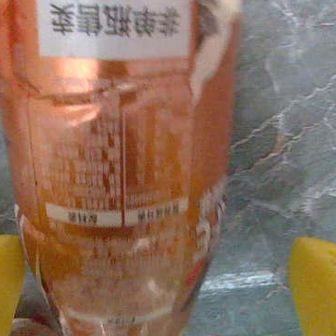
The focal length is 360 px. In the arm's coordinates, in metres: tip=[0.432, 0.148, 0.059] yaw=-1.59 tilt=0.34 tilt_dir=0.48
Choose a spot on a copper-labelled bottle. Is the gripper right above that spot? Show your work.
Copper-labelled bottle: at (115, 129)
Spot straight below the gripper: (157, 252)
Gap right in the image ≈ -0.004 m
Gap up in the image ≈ 0.037 m
Image right, in the arm's axes = (cos(yaw), sin(yaw)) = (cos(-1.59), sin(-1.59)) = (-0.019, -1.000)
Image up, in the arm's axes = (-sin(yaw), cos(yaw)) = (1.000, -0.019)
Move = gap right × image right + gap up × image up = -0.004 × (-0.019, -1.000) + 0.037 × (1.000, -0.019) = (0.037, 0.003) m
Goal = tip + move = (0.432, 0.148) + (0.037, 0.003) = (0.469, 0.151) m
Length of the move = √(0.037² + 0.003²) = 0.037 m
Lined up (within 0.02 m)? 0.037 ≥ 0.02, so no
